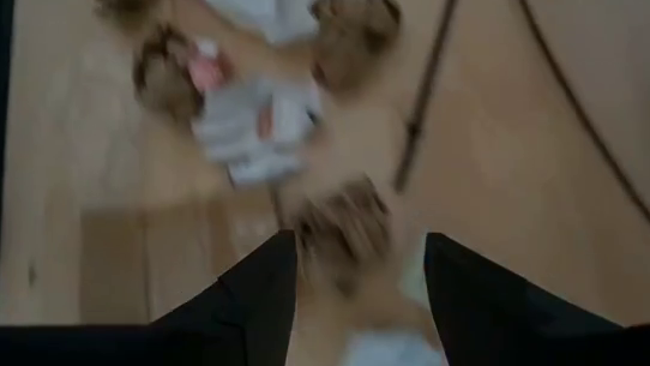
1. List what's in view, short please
brown crumpled wads, whitish crumpled items, a small pink item, dark cords or strips, wooden surface, black gripper jaws
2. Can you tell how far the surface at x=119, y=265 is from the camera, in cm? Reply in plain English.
The distance between the camera and the surface at x=119, y=265 comes out to 22.0 centimeters.
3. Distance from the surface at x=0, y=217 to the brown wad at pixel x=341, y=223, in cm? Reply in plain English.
Measured point to point, the brown wad at pixel x=341, y=223 and the surface at x=0, y=217 are 21.2 centimeters apart.
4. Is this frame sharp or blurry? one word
Blurry
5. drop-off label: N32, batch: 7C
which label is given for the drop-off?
N32
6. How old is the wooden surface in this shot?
The photo can't show how old the surface is.
